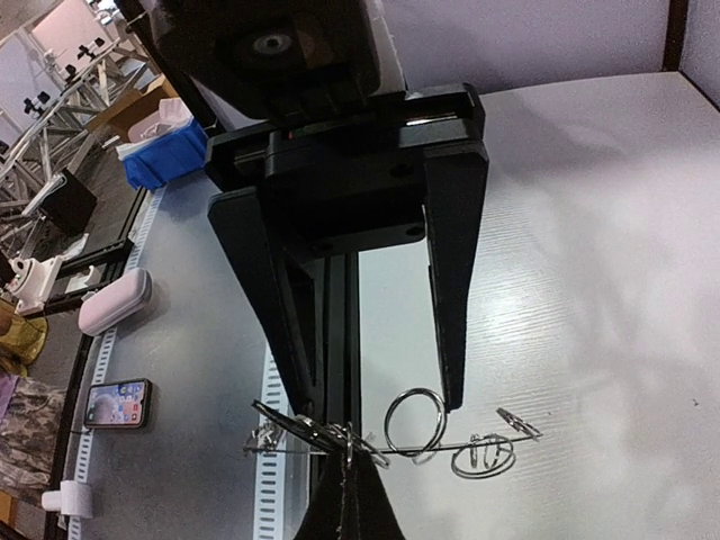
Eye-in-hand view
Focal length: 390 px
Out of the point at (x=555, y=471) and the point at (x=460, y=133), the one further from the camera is the point at (x=555, y=471).
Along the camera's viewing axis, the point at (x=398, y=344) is forty-four centimetres out.
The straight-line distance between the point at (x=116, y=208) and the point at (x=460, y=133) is three hundred nine centimetres.
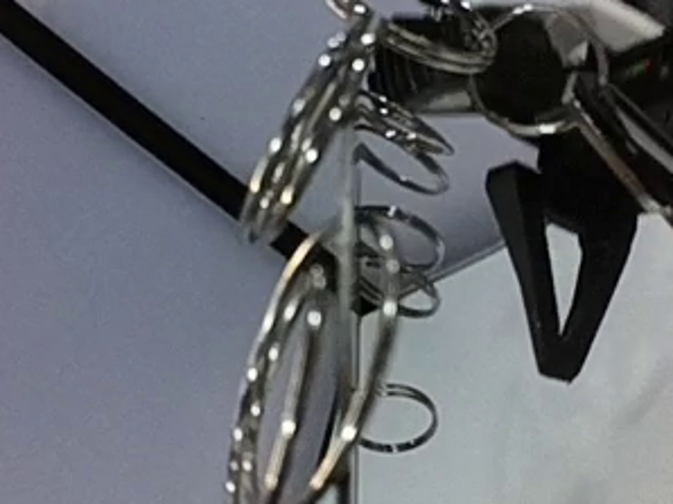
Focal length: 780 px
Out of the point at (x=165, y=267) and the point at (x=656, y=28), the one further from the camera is the point at (x=165, y=267).
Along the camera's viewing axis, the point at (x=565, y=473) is fifty-eight centimetres out.
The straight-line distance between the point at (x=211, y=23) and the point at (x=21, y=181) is twenty-six centimetres.
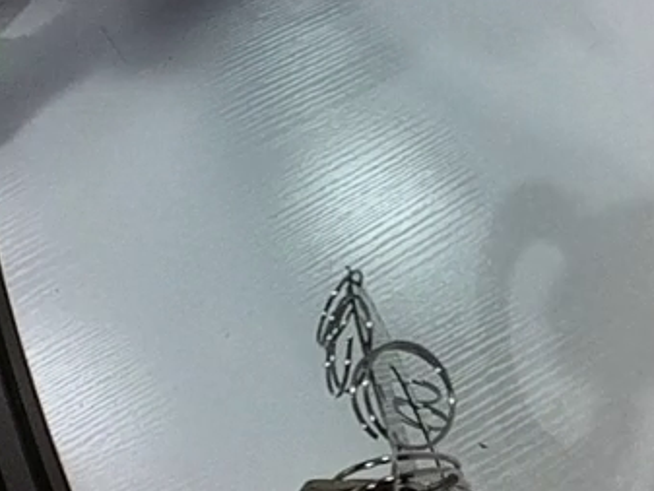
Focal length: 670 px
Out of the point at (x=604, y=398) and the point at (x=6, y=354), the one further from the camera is the point at (x=6, y=354).
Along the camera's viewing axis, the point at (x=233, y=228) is thirty-six centimetres out.
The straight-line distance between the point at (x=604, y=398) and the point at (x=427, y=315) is ten centimetres.
